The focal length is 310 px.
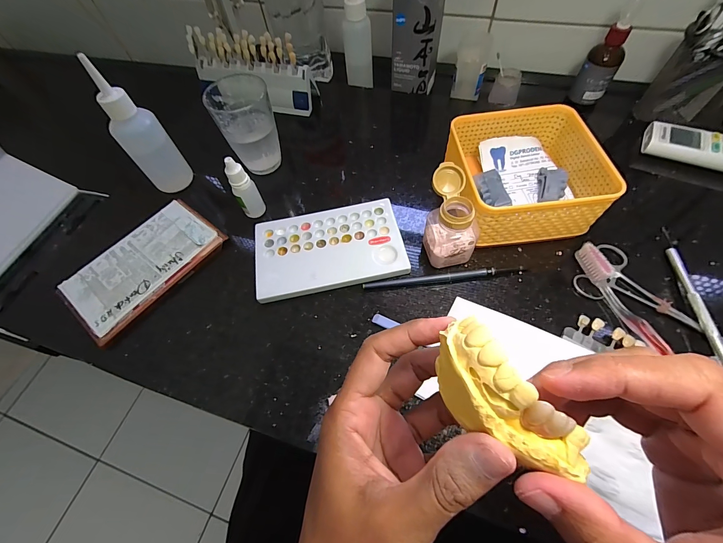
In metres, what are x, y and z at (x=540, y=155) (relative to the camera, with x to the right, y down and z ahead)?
(0.200, -0.130, 0.347)

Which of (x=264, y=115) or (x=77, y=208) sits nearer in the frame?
(x=264, y=115)

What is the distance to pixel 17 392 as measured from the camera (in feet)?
3.636

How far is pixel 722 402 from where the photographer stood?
92 millimetres

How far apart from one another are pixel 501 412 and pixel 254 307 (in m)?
0.251

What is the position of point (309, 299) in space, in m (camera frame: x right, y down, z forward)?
(-0.052, 0.027, 0.308)

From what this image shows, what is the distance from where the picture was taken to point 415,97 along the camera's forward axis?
469 millimetres

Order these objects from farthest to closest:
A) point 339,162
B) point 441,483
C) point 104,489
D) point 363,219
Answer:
point 104,489 → point 339,162 → point 363,219 → point 441,483

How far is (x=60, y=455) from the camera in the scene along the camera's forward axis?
123.1 centimetres

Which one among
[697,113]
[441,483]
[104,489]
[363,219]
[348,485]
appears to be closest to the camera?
[441,483]

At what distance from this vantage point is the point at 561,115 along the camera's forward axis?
335 mm

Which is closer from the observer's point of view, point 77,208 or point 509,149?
point 509,149

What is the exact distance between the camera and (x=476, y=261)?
1.055 ft

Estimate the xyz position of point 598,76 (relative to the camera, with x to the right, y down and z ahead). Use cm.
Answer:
(31.6, -26.0, 41.5)

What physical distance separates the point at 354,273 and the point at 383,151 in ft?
1.120

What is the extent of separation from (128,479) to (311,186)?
1.141 metres

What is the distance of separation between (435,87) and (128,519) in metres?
1.494

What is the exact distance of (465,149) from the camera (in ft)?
1.197

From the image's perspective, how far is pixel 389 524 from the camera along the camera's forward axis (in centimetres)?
12.0

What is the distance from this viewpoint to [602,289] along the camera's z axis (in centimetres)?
28.9

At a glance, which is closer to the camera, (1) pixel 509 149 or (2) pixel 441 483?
(2) pixel 441 483

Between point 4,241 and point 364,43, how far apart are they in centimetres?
71.0

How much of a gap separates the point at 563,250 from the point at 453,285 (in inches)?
4.82
